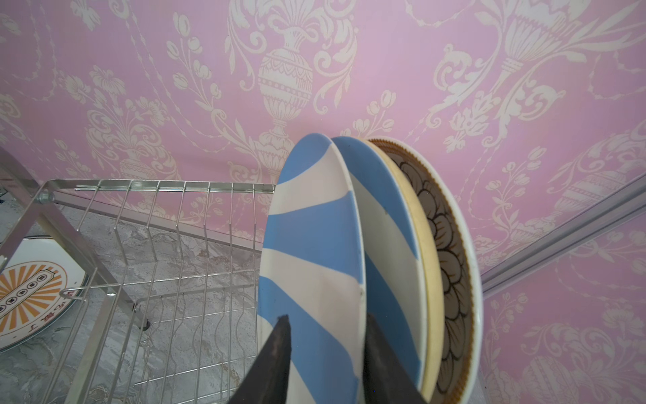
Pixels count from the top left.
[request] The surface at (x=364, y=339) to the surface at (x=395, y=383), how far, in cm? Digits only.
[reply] 2.0
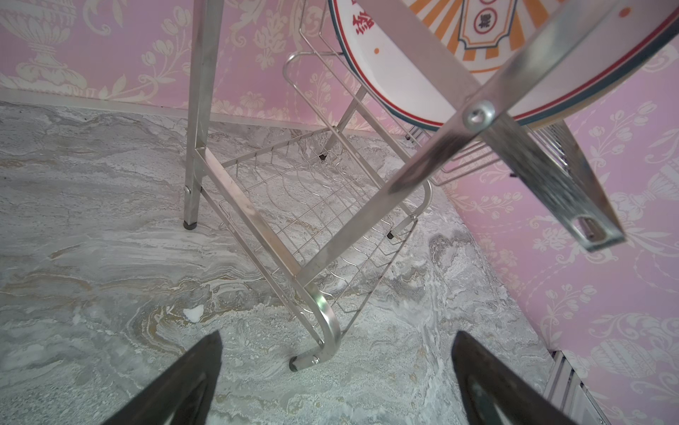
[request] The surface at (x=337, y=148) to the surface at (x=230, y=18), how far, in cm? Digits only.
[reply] 32.0
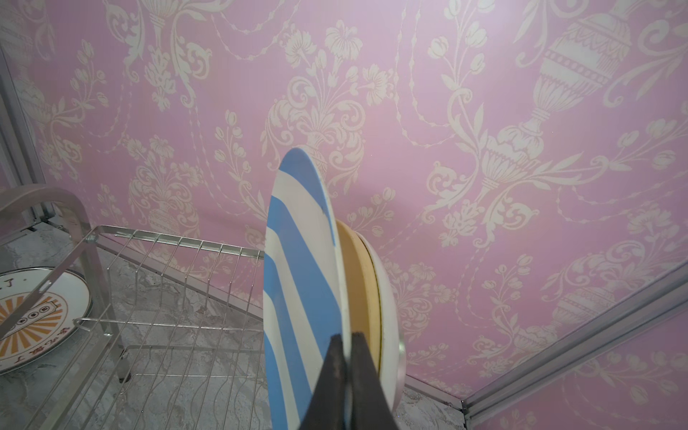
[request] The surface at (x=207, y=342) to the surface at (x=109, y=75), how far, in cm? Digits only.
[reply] 51.0
